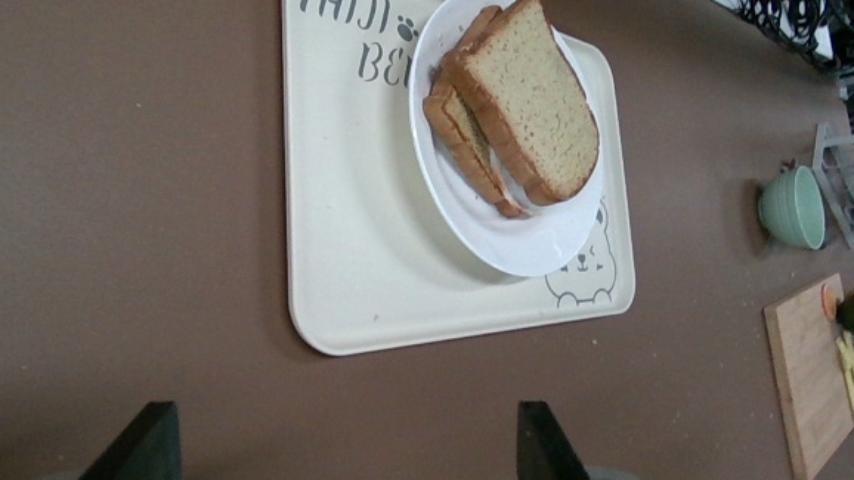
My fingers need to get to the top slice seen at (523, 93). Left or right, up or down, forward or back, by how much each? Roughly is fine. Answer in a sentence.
The move that takes the tool tip to the top slice seen at (523, 93), in its own frame, is 4 in to the right, 4 in up and 10 in forward.

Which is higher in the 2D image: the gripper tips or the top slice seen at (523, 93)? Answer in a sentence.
In the 2D image, the top slice seen at (523, 93) appears higher than the gripper tips.

